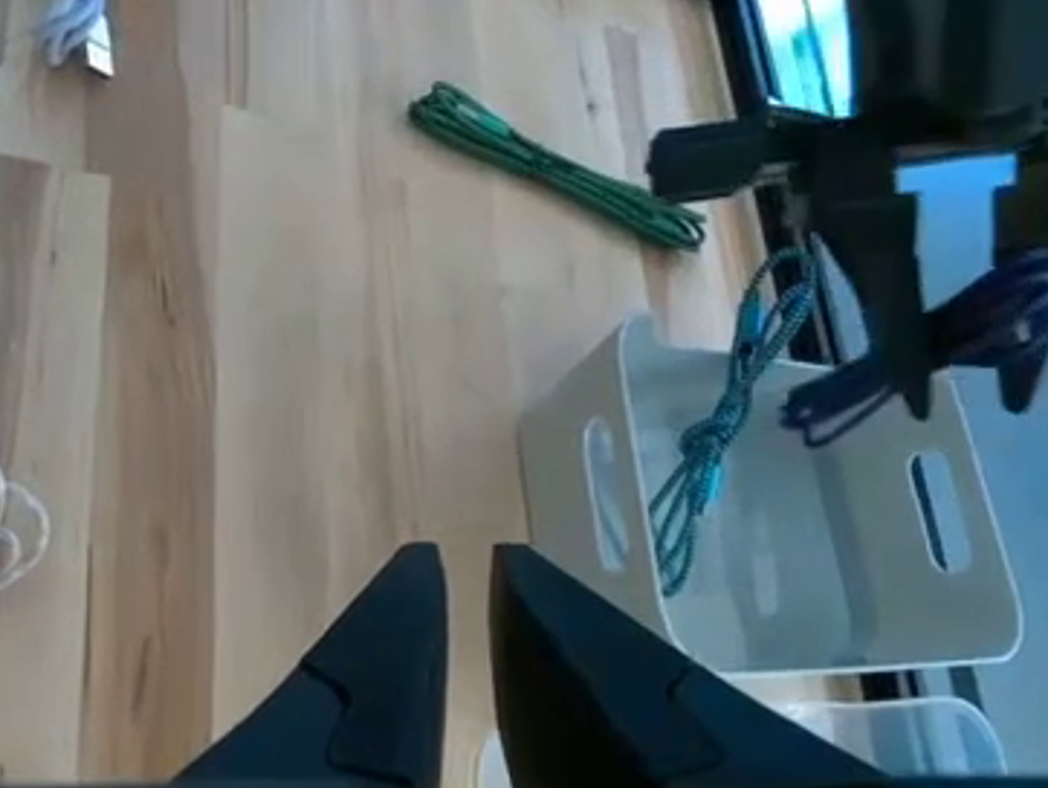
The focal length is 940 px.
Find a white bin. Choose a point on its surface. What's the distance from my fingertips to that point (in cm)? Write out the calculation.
Where the fingertips would meet: at (480, 576), depth ≈ 10.9 cm
White bin: at (849, 577), depth ≈ 46.1 cm
Ahead = object depth - fingertip depth = 46.1 - 10.9 = 35.2 cm
Right of the fingertips ≈ 21.7 cm
Down from the fingertips ≈ 6.1 cm
Straight-line distance = √(ahead² + right² + down²) = √(35.2² + 21.7² + 6.1²) = 41.8 cm
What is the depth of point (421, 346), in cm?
40.9
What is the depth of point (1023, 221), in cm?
28.4
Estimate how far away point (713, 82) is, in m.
0.567
